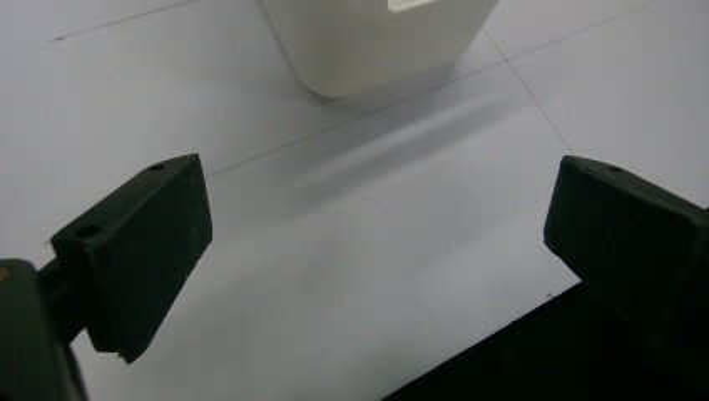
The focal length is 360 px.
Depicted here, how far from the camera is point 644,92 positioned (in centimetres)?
18.8

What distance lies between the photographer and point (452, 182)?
161mm

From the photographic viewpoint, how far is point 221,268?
0.458 ft

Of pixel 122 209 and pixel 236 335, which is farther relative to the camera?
pixel 236 335

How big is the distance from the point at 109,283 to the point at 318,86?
117 millimetres

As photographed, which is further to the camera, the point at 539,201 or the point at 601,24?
the point at 601,24

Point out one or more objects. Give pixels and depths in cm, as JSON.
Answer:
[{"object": "white bin", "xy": [385, 42], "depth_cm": 13.5}]

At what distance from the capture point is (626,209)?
70 mm

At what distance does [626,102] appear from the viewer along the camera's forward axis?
18.5cm

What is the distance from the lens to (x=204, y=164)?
15.3 cm

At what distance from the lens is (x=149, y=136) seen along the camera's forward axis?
0.505 feet

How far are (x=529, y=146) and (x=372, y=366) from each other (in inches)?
4.80

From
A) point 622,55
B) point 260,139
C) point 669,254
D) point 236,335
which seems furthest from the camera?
point 622,55

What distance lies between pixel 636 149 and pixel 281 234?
6.88 inches

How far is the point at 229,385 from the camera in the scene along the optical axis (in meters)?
0.127

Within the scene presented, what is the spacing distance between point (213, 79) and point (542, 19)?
17.7 cm

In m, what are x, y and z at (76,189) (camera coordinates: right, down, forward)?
(-0.111, -0.004, 0.143)

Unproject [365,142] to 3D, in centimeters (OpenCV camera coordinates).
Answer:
(0.5, -2.6, 16.3)
